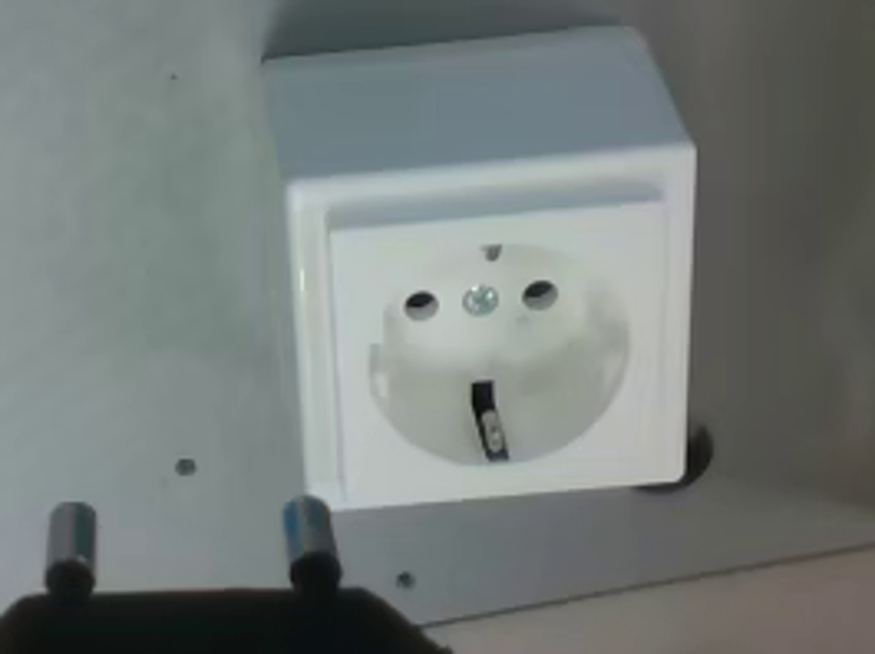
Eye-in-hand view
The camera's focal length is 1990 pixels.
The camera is 31 cm above the work surface.
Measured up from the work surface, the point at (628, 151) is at 4 cm.
